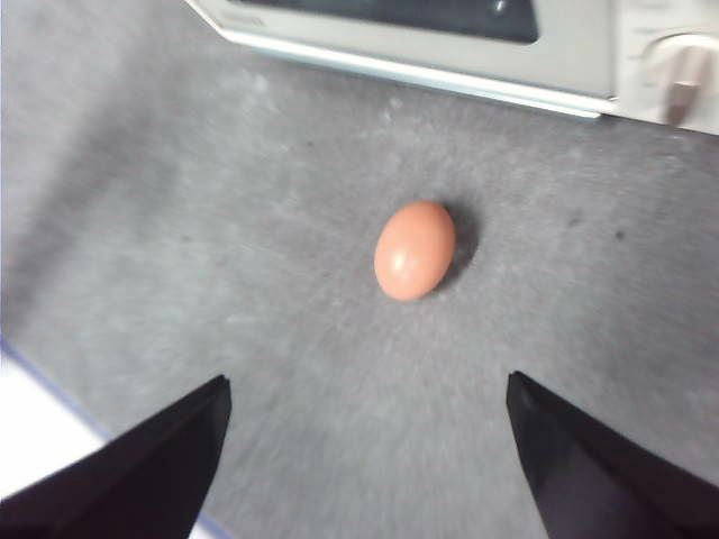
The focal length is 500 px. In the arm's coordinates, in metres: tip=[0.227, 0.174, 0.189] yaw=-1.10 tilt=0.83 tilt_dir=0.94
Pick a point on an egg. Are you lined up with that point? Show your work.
Egg: at (416, 244)
Spot straight below the gripper: (510, 424)
Error right in the picture ≈ -0.035 m
Error up in the picture ≈ 0.094 m
Picture right, in the arm's axes = (cos(yaw), sin(yaw)) = (cos(-1.10), sin(-1.10)) = (0.454, -0.891)
Picture up, in the arm's axes = (-sin(yaw), cos(yaw)) = (0.891, 0.454)
Move = error right * picture right + error up * picture up = -0.035 * (0.454, -0.891) + 0.094 * (0.891, 0.454) = (0.068, 0.074) m
Target = tip + move = (0.227, 0.174) + (0.068, 0.074) = (0.295, 0.248) m
Distance to move = sqrt(0.068^2 + 0.074^2) = 0.100 m
Lined up (within 0.02 m)? 0.100 >= 0.02, so no
